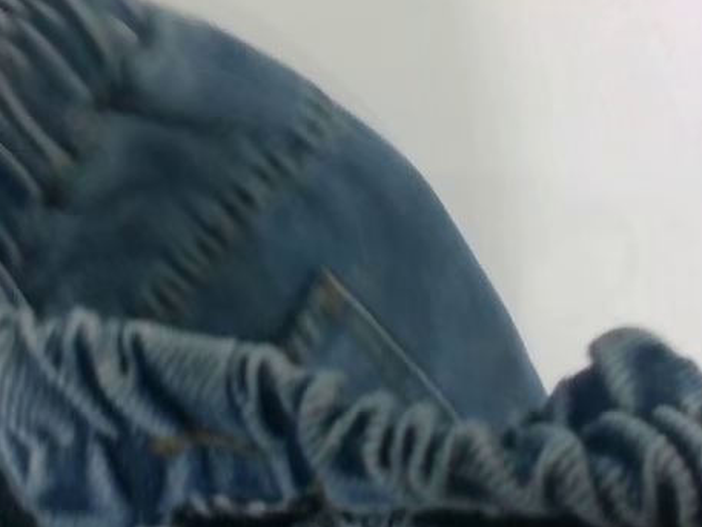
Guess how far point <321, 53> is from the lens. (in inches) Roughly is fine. 10 inches
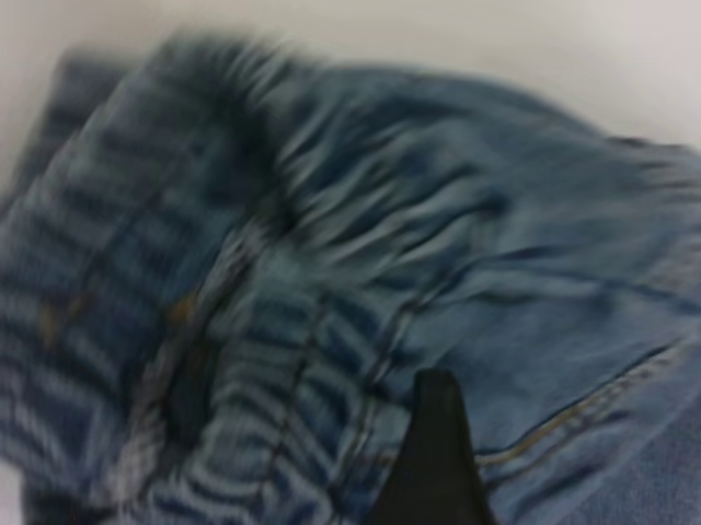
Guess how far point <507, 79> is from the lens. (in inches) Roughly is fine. 9 inches
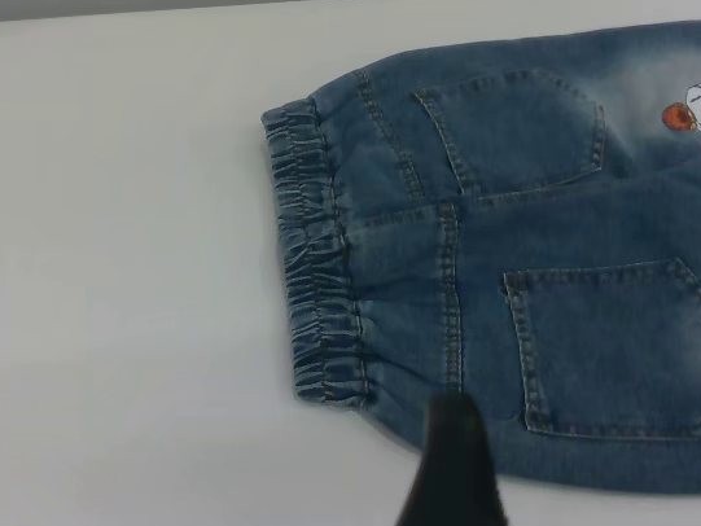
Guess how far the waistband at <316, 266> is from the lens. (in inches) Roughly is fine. 20 inches
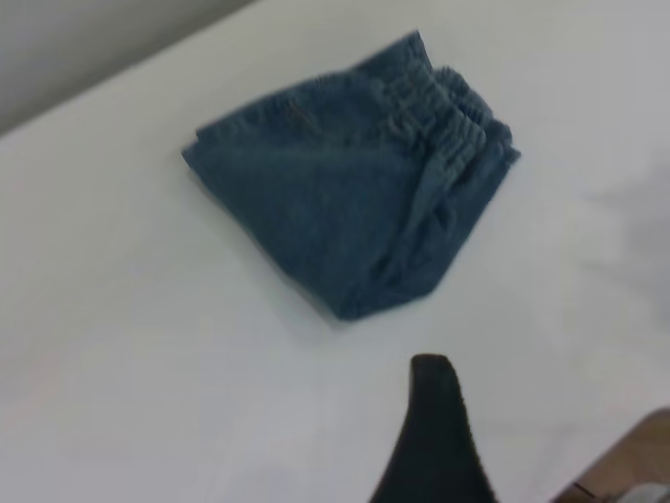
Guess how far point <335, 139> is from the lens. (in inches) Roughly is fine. 23 inches
